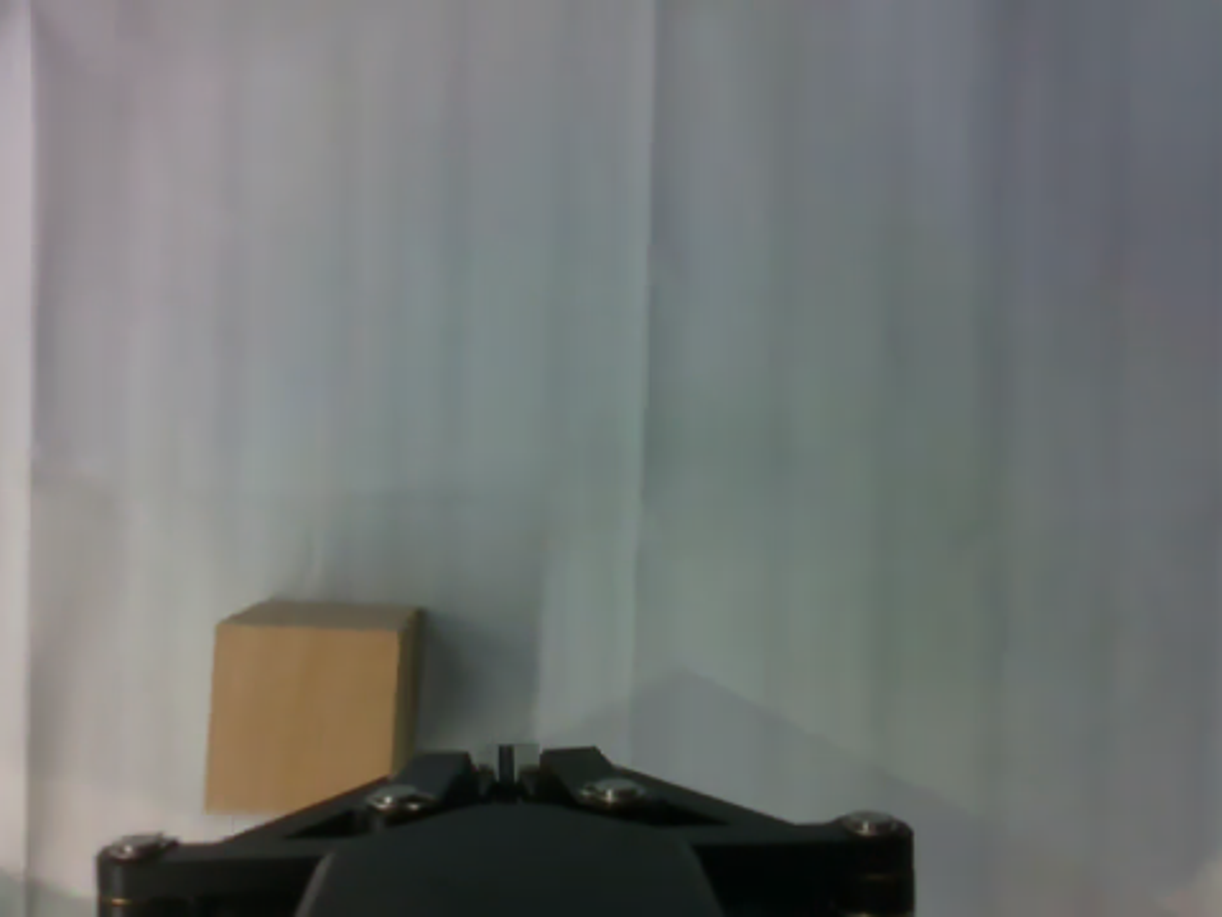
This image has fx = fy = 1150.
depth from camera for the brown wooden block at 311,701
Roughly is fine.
Its depth is about 14 inches.
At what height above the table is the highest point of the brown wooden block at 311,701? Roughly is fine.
Its top is 2 inches up.
